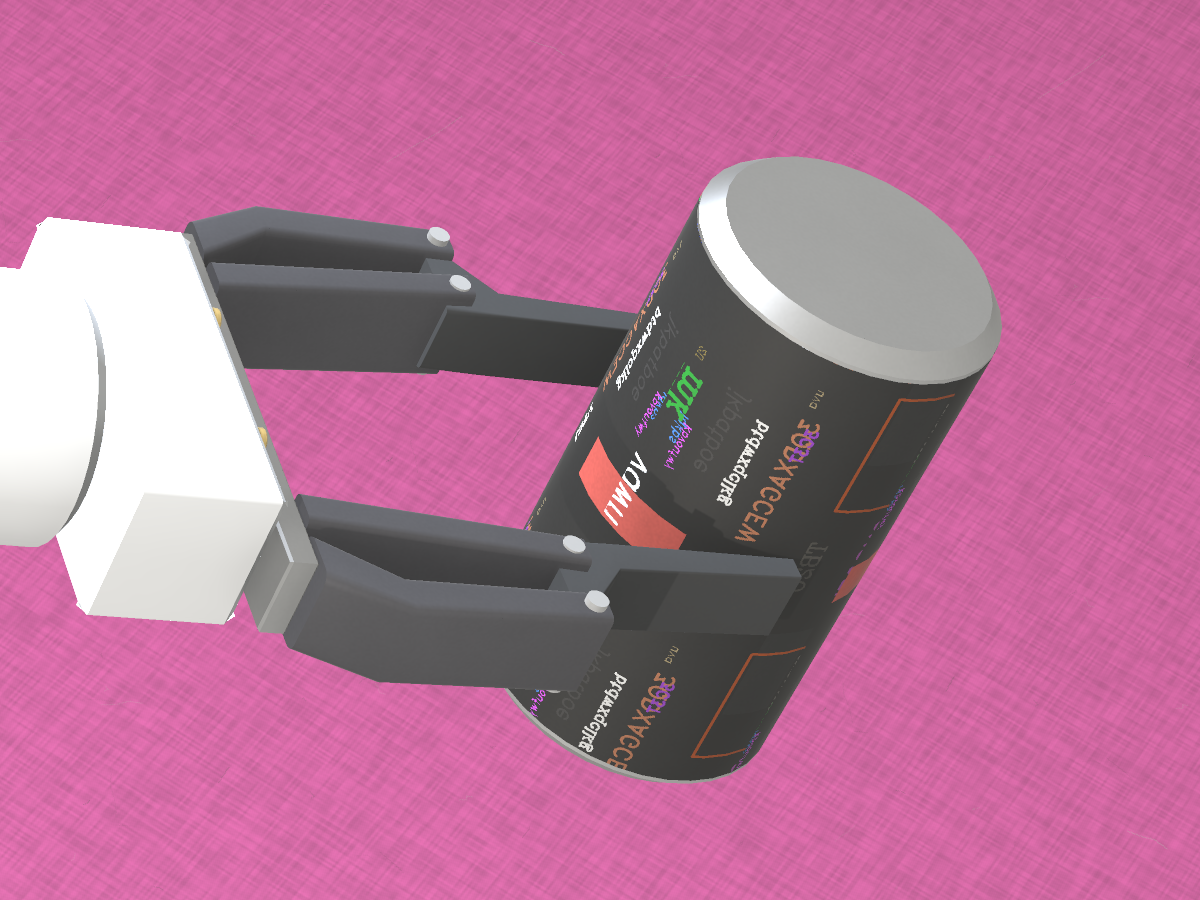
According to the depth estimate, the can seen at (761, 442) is 0.9 m from the camera.
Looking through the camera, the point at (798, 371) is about 0.9 m away.
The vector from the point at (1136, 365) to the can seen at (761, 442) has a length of 1.5 m.
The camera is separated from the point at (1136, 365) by 2.4 m.
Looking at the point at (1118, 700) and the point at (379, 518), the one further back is the point at (1118, 700).
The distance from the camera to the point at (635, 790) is 2.2 m.
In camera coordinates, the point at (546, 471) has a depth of 2.3 m.
